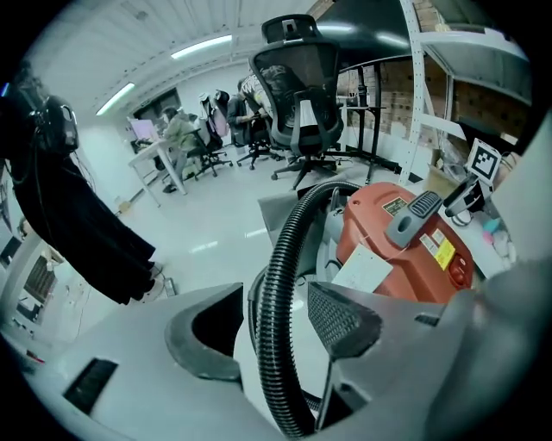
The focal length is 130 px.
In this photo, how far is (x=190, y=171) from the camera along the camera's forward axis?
89.93 inches

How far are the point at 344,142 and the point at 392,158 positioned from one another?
741 mm

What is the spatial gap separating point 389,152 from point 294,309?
176.3 centimetres

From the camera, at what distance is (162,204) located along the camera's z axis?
5.193ft

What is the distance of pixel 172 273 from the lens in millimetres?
676

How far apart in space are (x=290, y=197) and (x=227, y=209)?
90.6 centimetres

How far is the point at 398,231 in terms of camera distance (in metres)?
0.13

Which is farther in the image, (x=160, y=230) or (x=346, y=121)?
(x=346, y=121)

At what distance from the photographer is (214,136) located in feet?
5.34

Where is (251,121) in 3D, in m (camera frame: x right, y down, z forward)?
(-0.321, -1.200, 1.356)

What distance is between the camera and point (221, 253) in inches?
29.31

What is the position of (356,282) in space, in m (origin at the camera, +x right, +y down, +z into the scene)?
(0.111, 0.089, 0.158)

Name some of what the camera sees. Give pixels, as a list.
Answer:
- hose (274, 257)

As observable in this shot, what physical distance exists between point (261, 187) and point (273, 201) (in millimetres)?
998

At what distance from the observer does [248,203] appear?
108.4 cm

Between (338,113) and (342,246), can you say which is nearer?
(342,246)

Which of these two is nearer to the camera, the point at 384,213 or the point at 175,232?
the point at 384,213

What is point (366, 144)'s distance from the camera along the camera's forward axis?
1.34 metres
